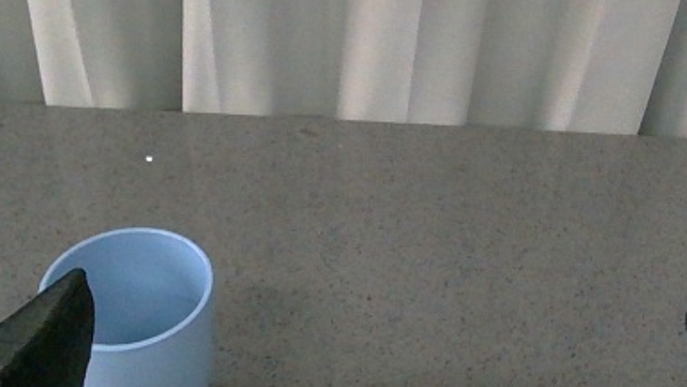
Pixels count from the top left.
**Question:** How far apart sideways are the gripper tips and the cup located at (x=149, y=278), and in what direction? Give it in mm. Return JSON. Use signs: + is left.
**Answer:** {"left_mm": 97}

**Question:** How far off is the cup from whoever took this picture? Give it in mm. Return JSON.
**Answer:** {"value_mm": 377}

